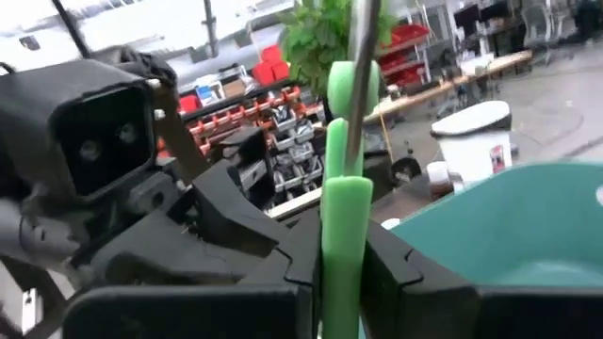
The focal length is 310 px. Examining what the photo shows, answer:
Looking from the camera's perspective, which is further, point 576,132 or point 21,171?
point 576,132

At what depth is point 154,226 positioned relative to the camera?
118 mm

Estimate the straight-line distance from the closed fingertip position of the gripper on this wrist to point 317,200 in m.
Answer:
0.620

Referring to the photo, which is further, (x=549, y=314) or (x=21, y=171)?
(x=21, y=171)

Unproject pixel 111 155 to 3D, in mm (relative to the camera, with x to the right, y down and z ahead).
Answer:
(-83, -7, 132)

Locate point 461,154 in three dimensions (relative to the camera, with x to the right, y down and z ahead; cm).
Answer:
(92.2, -9.9, 176.3)

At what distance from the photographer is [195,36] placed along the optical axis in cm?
337.3

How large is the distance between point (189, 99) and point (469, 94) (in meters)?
2.453

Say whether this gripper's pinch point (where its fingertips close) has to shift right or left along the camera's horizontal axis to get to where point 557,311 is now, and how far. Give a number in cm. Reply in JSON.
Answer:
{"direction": "right", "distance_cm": 1.9}

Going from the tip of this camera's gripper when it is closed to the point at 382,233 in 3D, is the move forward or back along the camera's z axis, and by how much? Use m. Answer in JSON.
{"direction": "back", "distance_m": 0.024}

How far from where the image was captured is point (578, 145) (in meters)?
2.304

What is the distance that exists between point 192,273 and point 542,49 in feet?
20.603

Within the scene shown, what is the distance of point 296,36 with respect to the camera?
1.681ft

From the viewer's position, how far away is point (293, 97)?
2218 millimetres

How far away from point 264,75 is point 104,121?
2.215 metres

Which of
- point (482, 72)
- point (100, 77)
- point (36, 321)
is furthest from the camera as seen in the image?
point (482, 72)

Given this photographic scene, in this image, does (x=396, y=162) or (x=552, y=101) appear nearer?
(x=396, y=162)

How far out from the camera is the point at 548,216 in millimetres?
320

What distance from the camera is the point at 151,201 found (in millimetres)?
143

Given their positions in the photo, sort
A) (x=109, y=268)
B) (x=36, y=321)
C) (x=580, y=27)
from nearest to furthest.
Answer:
(x=109, y=268) → (x=36, y=321) → (x=580, y=27)

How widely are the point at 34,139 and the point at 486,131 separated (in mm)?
2002

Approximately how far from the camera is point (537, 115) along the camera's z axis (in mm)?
3152

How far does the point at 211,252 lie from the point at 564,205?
358mm

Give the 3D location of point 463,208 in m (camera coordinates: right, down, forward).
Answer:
(0.165, 0.038, 0.311)

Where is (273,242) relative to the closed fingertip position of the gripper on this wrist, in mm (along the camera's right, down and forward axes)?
(-22, 10, 16)

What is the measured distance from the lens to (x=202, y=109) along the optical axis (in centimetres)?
216.1

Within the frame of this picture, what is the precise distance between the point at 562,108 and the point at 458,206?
12.440 ft
